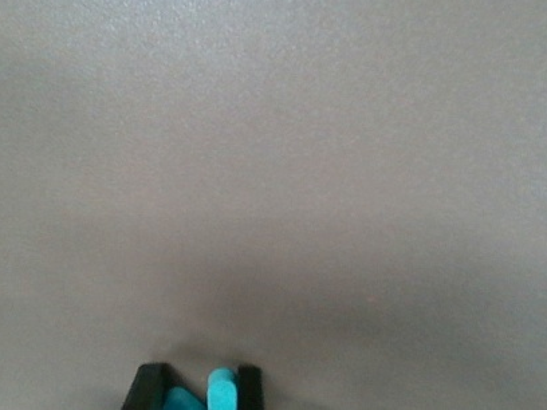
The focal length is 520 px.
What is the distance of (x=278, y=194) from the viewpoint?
149mm

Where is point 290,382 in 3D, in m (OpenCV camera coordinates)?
(0.005, 0.054, 0.157)

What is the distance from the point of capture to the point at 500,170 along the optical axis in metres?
0.148

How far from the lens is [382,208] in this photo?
150mm

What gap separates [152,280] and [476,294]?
0.095 m

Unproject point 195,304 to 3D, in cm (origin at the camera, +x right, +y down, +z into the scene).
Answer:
(-2.4, 3.0, 15.4)

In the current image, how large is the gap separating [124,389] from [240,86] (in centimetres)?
9.9

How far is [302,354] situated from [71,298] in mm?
72

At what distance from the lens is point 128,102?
14.7 centimetres

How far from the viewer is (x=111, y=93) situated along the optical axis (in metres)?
0.146

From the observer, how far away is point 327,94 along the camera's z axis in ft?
0.478

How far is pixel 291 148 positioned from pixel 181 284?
52 millimetres

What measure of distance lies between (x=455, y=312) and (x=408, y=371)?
0.88 inches

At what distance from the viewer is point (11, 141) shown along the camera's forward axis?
0.148 m

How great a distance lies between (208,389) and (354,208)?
0.067 meters

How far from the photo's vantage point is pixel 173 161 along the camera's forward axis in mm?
149

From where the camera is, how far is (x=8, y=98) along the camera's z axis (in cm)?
14.7

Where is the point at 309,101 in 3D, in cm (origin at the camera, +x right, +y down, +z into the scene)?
(1.0, -2.9, 14.6)
